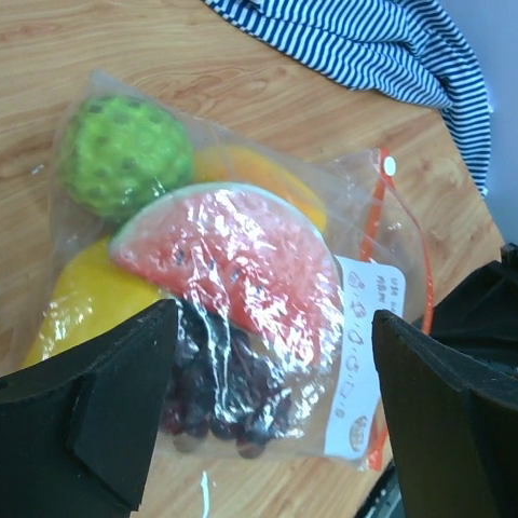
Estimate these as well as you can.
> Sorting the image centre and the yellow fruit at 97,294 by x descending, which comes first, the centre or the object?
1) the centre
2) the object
1)
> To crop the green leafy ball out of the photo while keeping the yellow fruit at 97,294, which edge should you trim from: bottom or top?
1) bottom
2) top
2)
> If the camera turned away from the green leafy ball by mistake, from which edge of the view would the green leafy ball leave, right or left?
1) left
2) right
1)
